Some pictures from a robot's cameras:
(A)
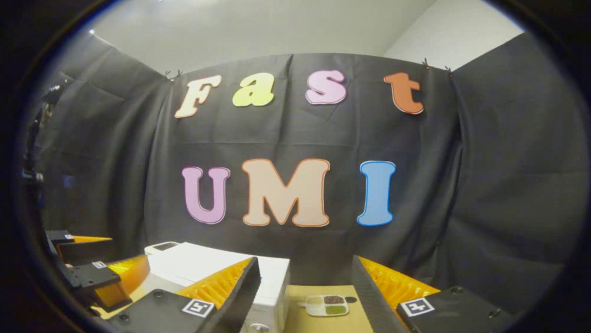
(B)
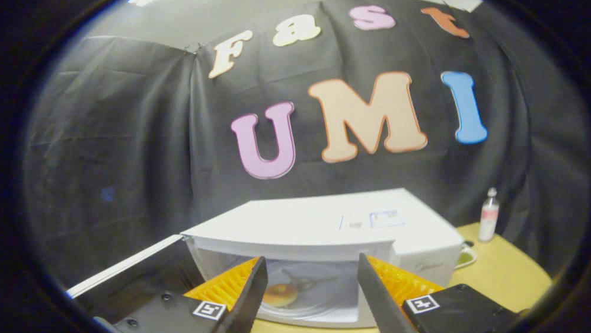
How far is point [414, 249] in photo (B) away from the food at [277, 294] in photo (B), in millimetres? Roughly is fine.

About 303 mm

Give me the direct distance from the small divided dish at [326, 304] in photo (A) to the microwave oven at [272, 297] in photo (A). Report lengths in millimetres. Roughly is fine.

About 382 mm

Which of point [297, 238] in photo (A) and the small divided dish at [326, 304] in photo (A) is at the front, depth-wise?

The small divided dish at [326, 304] in photo (A)

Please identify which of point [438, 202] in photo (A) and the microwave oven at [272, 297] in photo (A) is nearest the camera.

The microwave oven at [272, 297] in photo (A)

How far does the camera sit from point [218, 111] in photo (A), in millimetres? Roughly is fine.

About 866 mm

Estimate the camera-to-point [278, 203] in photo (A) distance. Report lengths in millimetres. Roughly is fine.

About 771 mm

